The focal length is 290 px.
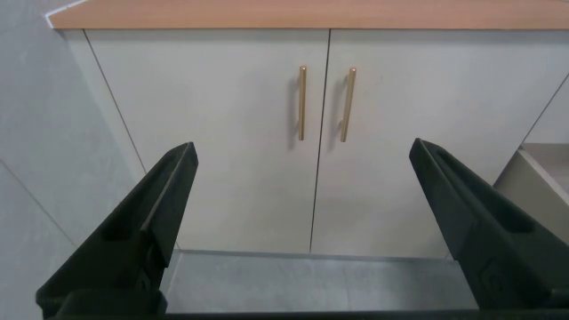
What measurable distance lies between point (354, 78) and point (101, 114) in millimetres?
499

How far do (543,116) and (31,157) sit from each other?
88.6 centimetres

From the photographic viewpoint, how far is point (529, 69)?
0.46 meters

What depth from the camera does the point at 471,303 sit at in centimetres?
86.5

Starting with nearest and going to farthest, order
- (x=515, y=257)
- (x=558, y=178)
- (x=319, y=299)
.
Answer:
1. (x=515, y=257)
2. (x=558, y=178)
3. (x=319, y=299)

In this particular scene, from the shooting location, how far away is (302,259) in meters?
0.98

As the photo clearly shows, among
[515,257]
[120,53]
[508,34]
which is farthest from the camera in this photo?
[120,53]

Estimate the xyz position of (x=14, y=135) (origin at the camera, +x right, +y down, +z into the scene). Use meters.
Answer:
(-0.395, -0.042, 0.412)

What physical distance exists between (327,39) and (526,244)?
1.448ft

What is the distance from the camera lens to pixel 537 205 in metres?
0.54

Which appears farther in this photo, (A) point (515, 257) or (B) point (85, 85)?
(B) point (85, 85)

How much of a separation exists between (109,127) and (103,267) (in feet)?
2.07

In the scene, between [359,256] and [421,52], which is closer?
[421,52]

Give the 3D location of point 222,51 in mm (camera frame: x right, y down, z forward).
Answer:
(-101, -188, 475)

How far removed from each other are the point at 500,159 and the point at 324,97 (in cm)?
40.4

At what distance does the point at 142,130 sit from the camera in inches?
23.50

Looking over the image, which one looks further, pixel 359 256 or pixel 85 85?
pixel 359 256

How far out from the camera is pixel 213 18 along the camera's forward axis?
441mm

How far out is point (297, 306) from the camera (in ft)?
2.87

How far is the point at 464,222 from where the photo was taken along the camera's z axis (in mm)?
87

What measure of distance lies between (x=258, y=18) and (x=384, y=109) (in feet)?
0.90

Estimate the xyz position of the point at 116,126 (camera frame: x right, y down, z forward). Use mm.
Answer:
(-349, -78, 595)

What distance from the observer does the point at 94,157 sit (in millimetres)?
564
